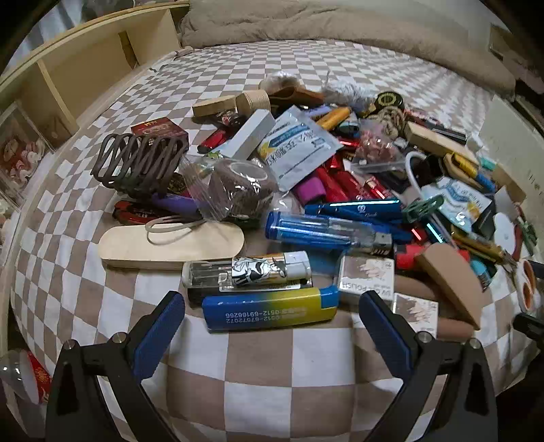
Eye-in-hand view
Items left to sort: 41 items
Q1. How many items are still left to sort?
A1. There are 41 items left to sort.

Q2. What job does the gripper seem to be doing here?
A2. It seems to be picking small items out of a messy pile.

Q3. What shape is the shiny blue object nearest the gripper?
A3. A short, horizontal cylinder

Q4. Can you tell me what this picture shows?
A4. A black two-fingered gripper reaches toward a cluttered pile of small colourful objects on a checkered cloth surface.

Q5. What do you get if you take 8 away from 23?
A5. Taking 8 away from 23 leaves 15.

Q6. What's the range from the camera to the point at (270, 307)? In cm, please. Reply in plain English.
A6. 11.1 cm, roughly.

